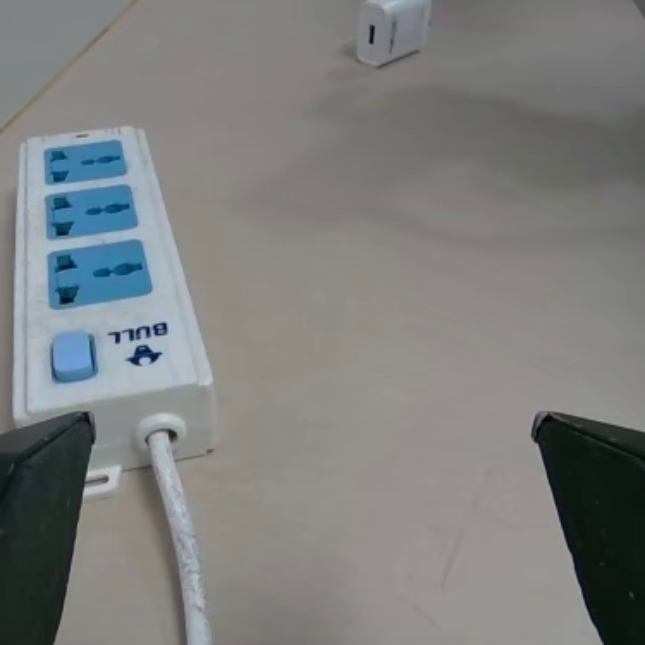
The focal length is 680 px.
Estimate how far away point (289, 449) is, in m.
0.21
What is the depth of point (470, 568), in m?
0.19
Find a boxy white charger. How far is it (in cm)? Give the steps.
Location: (394, 19)
Endpoints: (356, 39), (429, 12)
Apparent size = sqrt((429 - 356)^2 + (39 - 12)^2) = 78 px
Physical size ≈ 4.6 cm
Distance = focal length * physical size / apparent size = 680 * 4.6 / 78 = 40.1 cm
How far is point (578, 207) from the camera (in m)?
0.30
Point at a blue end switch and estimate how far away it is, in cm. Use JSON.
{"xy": [73, 346], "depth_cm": 19.5}
